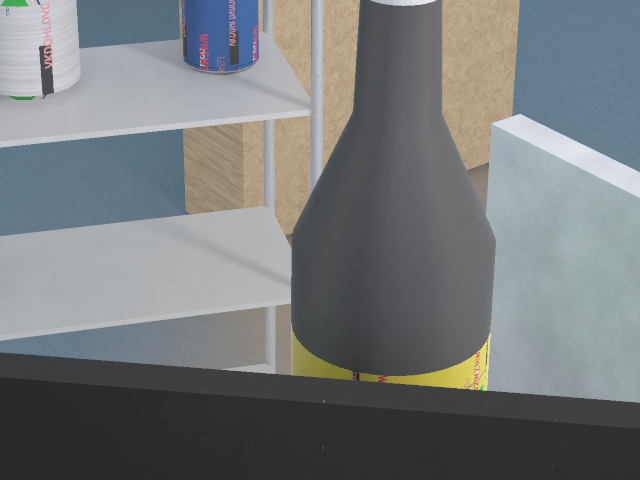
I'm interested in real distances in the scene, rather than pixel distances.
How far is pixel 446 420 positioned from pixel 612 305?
0.393m

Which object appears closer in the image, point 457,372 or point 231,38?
point 457,372

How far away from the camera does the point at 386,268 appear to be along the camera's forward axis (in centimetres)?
62.9

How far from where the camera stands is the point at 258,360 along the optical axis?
2.477m

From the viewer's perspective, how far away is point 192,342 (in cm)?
251.7

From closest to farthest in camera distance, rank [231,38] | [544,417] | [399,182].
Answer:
1. [544,417]
2. [399,182]
3. [231,38]

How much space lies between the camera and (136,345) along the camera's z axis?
250.9 cm

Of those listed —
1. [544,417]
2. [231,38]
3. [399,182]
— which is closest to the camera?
[544,417]

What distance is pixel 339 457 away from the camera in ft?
1.690

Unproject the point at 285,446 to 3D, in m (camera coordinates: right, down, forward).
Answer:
(-0.010, 0.060, 0.516)

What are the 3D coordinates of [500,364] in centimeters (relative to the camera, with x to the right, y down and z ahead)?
(9.8, 6.8, 96.9)

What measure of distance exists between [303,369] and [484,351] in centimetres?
6.8

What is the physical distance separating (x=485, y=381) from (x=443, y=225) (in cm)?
7.8

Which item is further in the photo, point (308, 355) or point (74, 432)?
point (308, 355)

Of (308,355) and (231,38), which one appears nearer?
(308,355)

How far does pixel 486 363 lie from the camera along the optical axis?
0.675 meters

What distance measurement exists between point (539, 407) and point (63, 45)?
1032 mm

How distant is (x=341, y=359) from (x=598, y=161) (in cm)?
27.5

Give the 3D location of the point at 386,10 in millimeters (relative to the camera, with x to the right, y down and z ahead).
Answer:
(23, -78, 605)

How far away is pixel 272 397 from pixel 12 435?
0.080m

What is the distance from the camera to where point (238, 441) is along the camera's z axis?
1.696 feet

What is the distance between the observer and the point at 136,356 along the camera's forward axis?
8.148 ft

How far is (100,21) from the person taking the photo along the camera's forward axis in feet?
11.714
